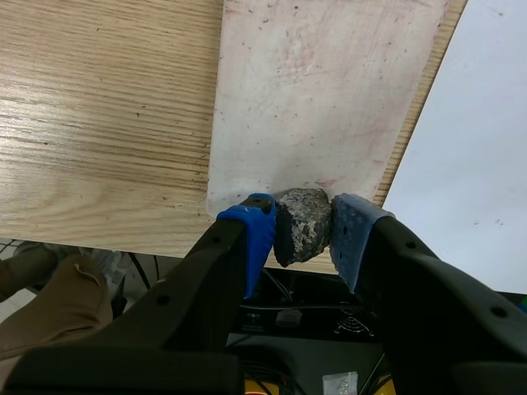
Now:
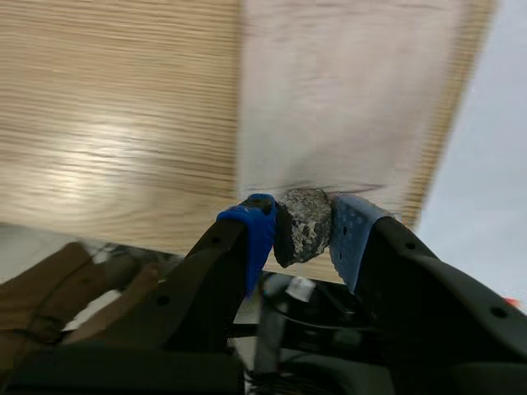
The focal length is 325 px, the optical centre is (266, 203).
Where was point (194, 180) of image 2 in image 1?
[155, 170]
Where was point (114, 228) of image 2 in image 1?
[54, 225]
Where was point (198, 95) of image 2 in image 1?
[163, 76]
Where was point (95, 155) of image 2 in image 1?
[29, 141]
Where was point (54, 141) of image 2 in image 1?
out of view
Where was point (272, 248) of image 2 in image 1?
on the gripper
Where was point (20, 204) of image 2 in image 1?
out of view
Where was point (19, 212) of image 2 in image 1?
out of view
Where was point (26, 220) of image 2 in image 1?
out of view
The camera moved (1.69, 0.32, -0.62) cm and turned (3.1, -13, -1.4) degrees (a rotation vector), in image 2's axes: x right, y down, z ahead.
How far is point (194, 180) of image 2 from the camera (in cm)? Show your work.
In image 1: (155, 170)
Lens distortion: small
Without the rotation = (155, 170) rotated by (-3.1, 13, 1.4) degrees = (234, 187)
Disparity in x = 234 - 194 = 40 px
Pixels from centre = 234 - 266 = -32 px
Depth = (focal length * move right - pixels from centre * move ahead) / disparity = (325 * 1.69 - (-32) * (-0.62)) / 40 = (549.25 - 19.84) / 40 = 529.41 / 40 = 13.2 cm
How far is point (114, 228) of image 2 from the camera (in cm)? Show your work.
In image 1: (54, 225)
Lens distortion: small
Without the rotation = (54, 225) rotated by (-3.1, 13, 1.4) degrees = (146, 236)
Disparity in x = 146 - 114 = 32 px
Pixels from centre = 146 - 266 = -120 px
Depth = (focal length * move right - pixels from centre * move ahead) / disparity = (325 * 1.69 - (-120) * (-0.62)) / 32 = (549.25 - 74.4) / 32 = 474.85 / 32 = 14.8 cm
